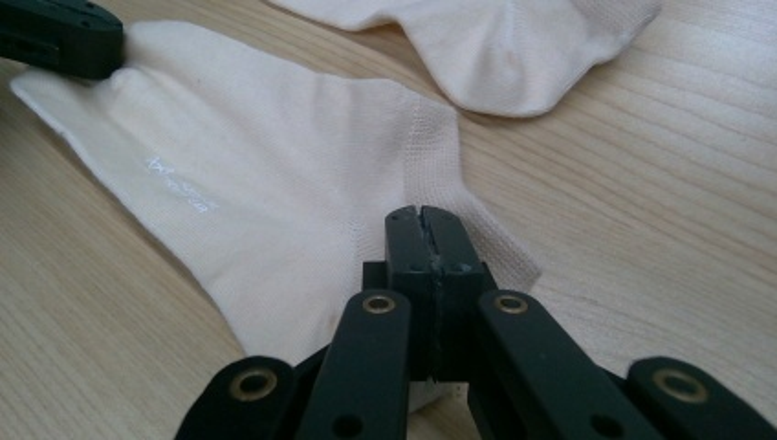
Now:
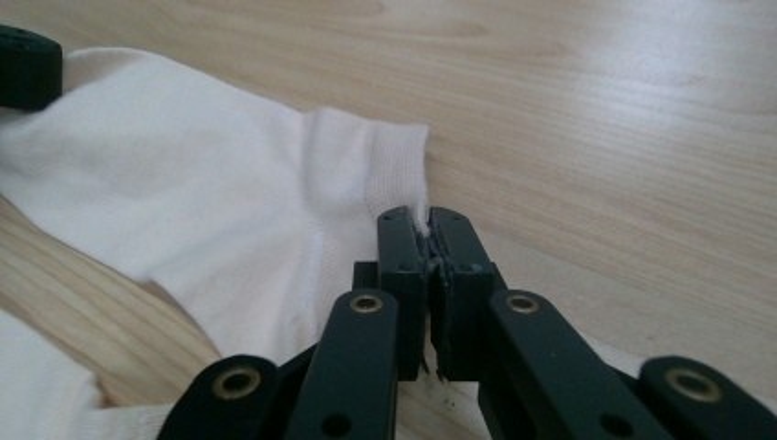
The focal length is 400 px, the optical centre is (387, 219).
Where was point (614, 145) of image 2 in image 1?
out of view
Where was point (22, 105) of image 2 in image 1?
moved
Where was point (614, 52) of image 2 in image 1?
out of view
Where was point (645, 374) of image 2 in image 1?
on the gripper
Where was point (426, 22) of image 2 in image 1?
out of view
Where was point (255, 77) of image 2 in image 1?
out of view
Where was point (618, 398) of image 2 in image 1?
on the gripper
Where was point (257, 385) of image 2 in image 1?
on the gripper
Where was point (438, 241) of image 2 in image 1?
on the gripper
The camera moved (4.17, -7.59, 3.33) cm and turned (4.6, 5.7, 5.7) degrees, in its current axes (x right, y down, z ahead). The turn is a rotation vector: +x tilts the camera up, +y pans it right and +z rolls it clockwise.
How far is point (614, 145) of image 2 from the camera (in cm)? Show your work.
Same point in image 1: out of view, so can't triangulate
Depth by eye ≈ 13.7 cm
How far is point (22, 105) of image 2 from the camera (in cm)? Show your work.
Same point in image 1: it moved, so can't triangulate
Depth by eye ≈ 13.8 cm
